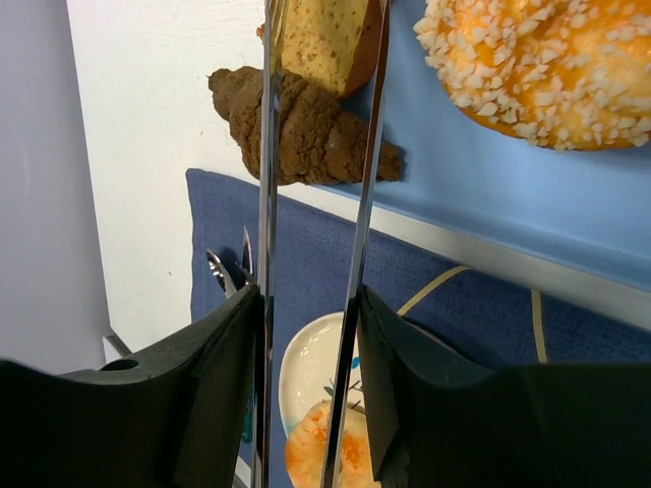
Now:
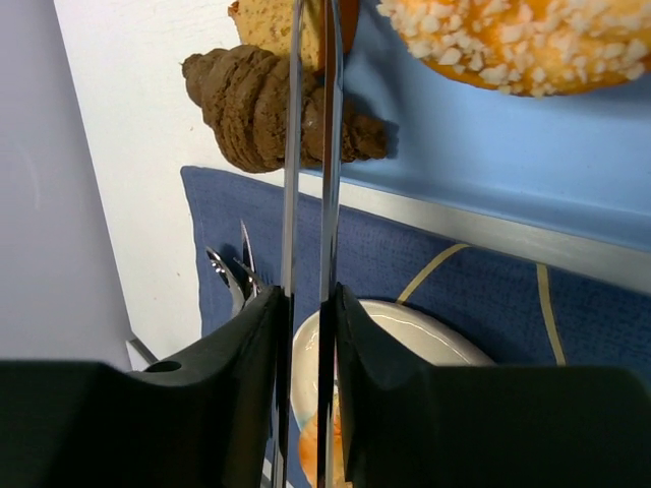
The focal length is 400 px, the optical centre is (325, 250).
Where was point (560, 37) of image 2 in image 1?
[584, 105]
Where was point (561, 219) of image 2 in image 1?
[557, 251]
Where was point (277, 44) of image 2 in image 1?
[302, 67]
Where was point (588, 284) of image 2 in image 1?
[577, 311]
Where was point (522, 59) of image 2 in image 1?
[550, 120]
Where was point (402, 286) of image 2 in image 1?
[402, 301]
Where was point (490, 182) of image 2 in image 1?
[495, 212]
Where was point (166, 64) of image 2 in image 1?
[181, 68]
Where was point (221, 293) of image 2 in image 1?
[215, 295]
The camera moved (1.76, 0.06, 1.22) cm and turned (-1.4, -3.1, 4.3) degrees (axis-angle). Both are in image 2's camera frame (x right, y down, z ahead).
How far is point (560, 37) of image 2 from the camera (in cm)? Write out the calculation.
Match in image 1: (584, 105)
Lens distortion: small
Corrected for the turn = (584, 105) rotated by (1.4, 3.1, -4.3) degrees = (606, 67)
Shift in x = 606 − 560 = 46 px
Pixels from centre = 606 − 325 = 281 px
Depth = (focal length × move right − pixels from centre × move ahead) / shift = (400 × 1.76 − 281 × 1.22) / 46 = (704 − 342.82) / 46 = 361.18 / 46 = 7.9 cm
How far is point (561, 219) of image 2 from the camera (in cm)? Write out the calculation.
Match in image 1: (557, 251)
Lens distortion: small
Corrected for the turn = (557, 251) rotated by (1.4, 3.1, -4.3) degrees = (586, 222)
Shift in x = 586 − 561 = 25 px
Pixels from centre = 586 − 325 = 261 px
Depth = (focal length × move right − pixels from centre × move ahead) / shift = (400 × 1.76 − 261 × 1.22) / 25 = (704 − 318.42) / 25 = 385.58 / 25 = 15.4 cm
